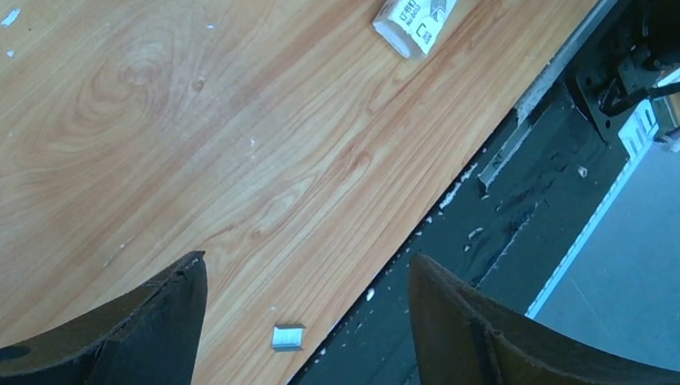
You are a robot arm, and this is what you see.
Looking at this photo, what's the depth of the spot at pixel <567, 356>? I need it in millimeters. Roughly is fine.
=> The depth is 76 mm.
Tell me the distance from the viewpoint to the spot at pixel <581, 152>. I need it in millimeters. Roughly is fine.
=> Roughly 364 mm.
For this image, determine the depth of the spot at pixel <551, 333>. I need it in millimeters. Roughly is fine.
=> Maybe 92 mm.
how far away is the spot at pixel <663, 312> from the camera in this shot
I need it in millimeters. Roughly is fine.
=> Depth: 454 mm.
